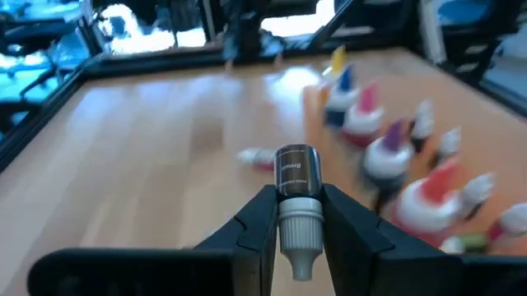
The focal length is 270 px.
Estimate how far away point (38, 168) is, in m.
0.339
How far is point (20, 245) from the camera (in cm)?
25.1
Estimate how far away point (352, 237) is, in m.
0.065
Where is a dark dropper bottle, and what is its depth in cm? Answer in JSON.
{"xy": [295, 175], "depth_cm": 10.2}
